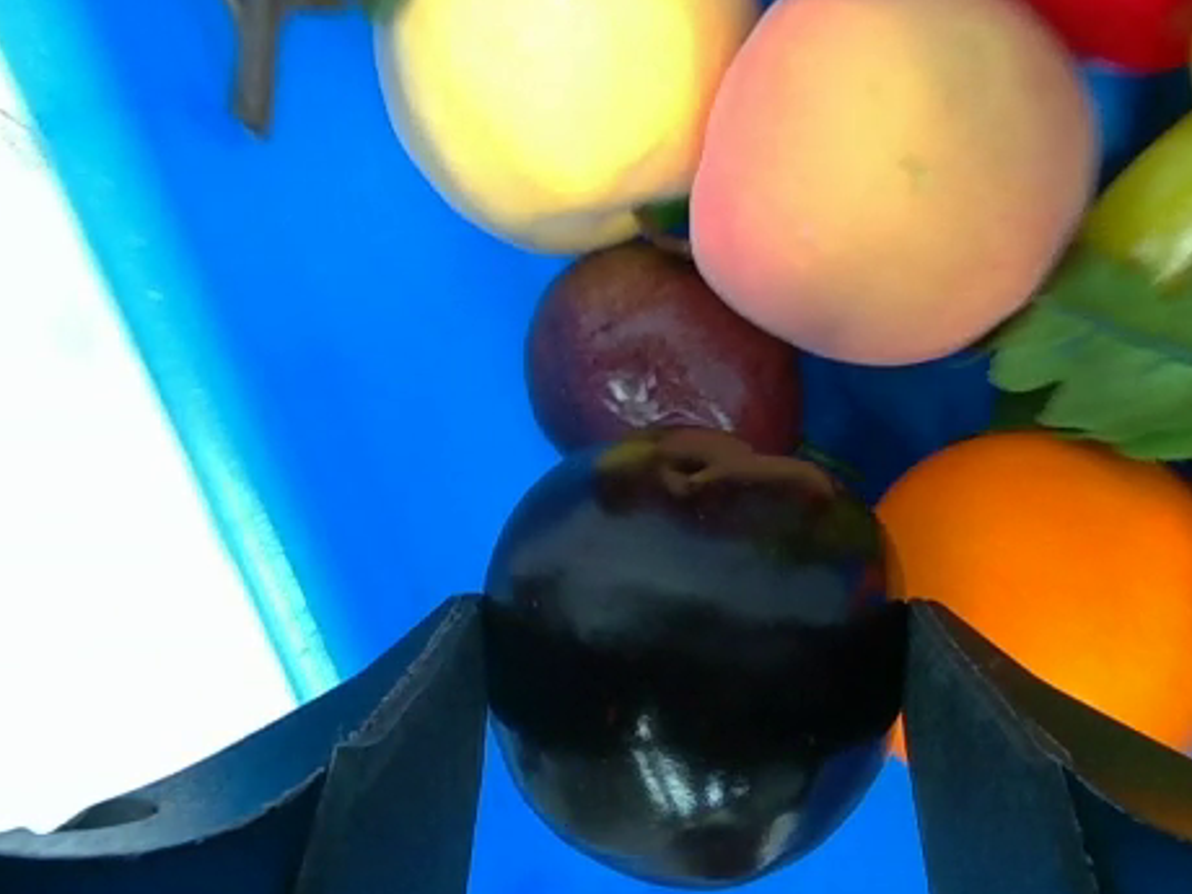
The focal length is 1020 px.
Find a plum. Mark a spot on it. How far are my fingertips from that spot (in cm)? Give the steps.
Where the fingertips would meet: pixel (698, 625), depth ~ 14.9 cm
Plum: pixel (690, 685), depth ~ 12.3 cm
Forward = object depth - fingertip depth = 12.3 - 14.9 = -2.6 cm
Right of the fingertips ~ -0.1 cm
Down from the fingertips ~ 0.4 cm
Distance = sqrt(forward**2 + right**2 + down**2) = sqrt((-2.6)**2 + (-0.1)**2 + 0.4**2) = 2.6 cm
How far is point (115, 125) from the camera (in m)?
0.154
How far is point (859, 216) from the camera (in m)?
0.173
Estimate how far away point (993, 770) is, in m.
0.099
